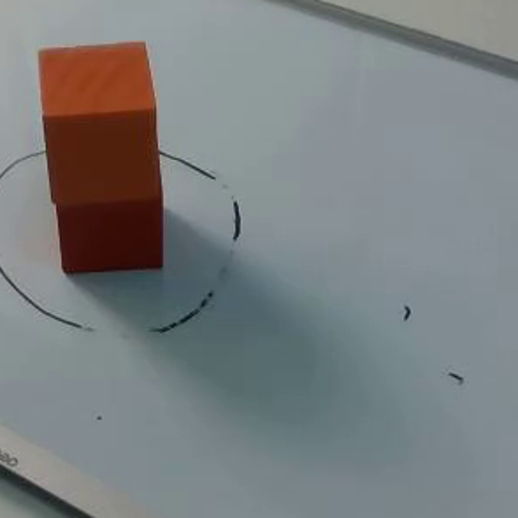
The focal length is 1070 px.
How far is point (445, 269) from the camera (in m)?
0.52
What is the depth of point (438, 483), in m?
0.44
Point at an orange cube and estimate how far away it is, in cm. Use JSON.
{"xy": [97, 88], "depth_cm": 46.0}
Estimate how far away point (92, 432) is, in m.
0.47
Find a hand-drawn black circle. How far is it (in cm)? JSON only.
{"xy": [164, 329], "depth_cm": 50.1}
